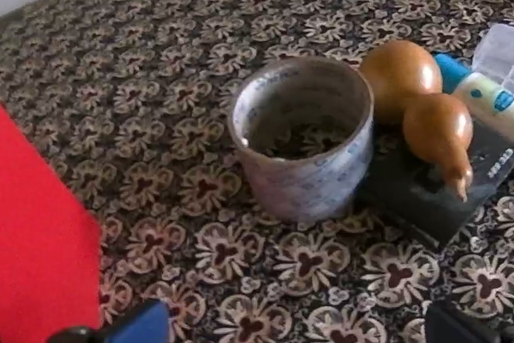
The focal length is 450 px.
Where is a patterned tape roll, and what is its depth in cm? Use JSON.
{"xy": [304, 140], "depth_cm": 30.8}
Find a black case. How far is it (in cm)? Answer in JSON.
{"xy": [439, 190], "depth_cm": 24.8}
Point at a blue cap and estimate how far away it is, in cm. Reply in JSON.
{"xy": [451, 70], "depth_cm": 30.0}
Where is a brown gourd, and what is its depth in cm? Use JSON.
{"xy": [421, 110], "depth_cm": 24.2}
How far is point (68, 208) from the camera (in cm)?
24.7
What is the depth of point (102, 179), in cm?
31.5
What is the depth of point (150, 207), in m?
0.295
